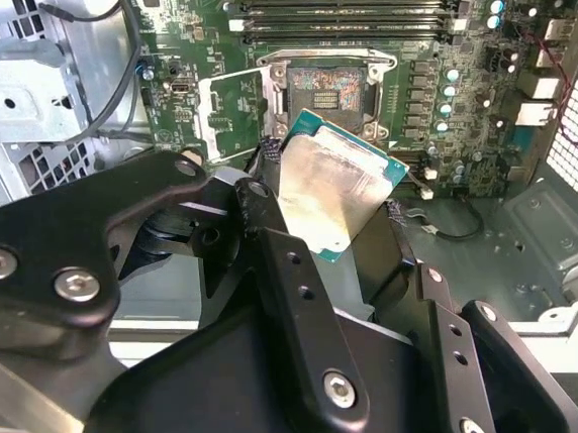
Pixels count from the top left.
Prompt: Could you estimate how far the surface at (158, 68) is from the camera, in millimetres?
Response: 300 mm

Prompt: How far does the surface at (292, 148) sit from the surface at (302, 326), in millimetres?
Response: 80 mm

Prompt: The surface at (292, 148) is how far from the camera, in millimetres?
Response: 137 mm

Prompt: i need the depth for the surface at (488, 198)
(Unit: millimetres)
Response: 355 mm

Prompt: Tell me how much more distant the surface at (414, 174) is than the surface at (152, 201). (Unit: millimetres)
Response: 252 mm

